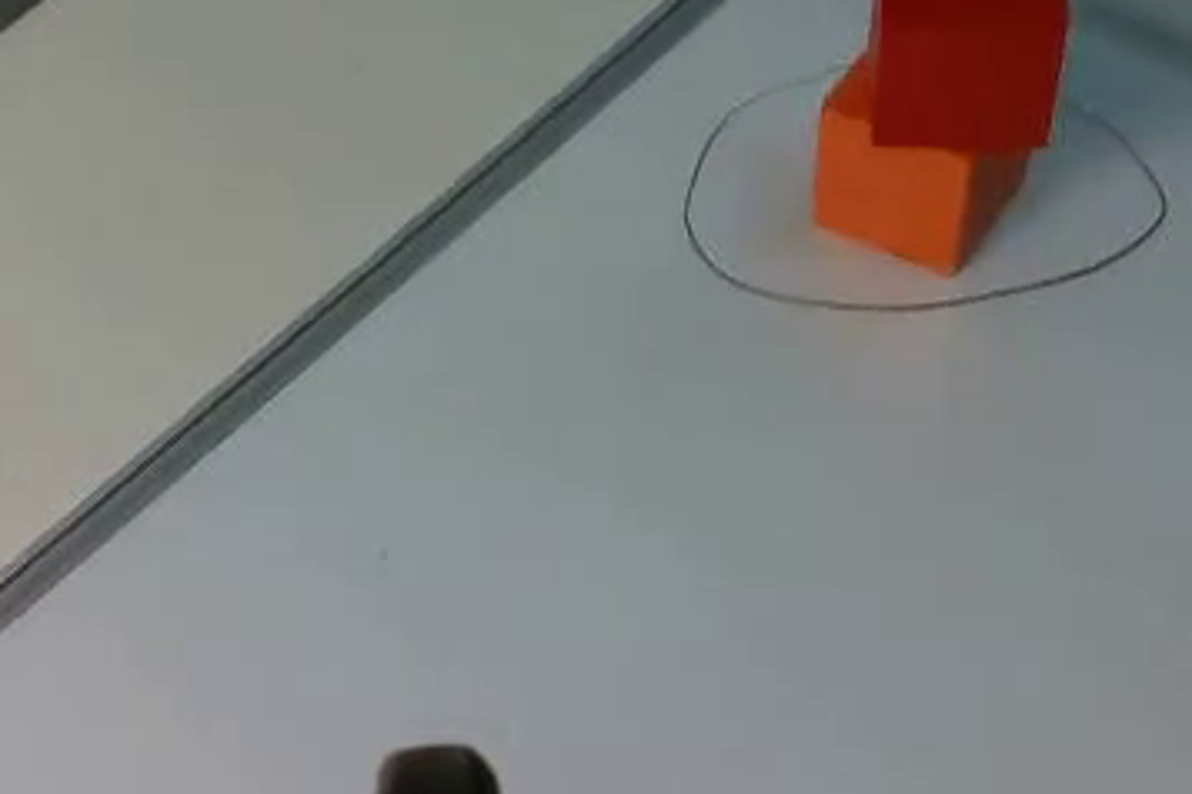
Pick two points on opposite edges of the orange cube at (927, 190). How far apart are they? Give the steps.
True size ~ 6.2 cm
Edges: (820, 128), (990, 227)
Size in the image = sqrt((990 - 820)**2 + (227 - 128)**2) = 197 px
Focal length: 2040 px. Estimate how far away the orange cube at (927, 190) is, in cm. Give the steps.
Depth = focal length * true size / size in the image = 2040 * 6.2 / 197 = 64.2 cm
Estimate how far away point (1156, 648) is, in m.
0.554
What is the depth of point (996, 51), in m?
0.574
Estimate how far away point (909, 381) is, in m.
0.620
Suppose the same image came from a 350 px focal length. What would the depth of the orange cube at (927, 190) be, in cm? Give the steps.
Depth = focal length * true size / size in the image = 350 * 6.2 / 197 = 11.0 cm
